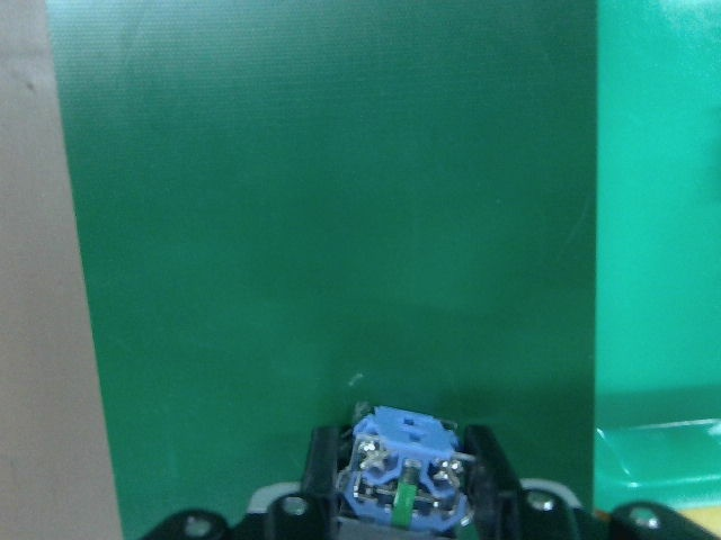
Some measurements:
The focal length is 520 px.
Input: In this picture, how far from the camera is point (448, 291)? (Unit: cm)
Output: 15.3 cm.
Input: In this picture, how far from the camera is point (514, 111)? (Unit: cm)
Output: 14.7 cm.
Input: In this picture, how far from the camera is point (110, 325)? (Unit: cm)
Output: 14.8 cm.
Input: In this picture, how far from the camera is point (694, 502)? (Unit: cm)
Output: 21.6 cm.
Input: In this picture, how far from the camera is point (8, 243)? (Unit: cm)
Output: 21.3 cm.
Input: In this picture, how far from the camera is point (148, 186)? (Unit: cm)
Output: 14.3 cm.
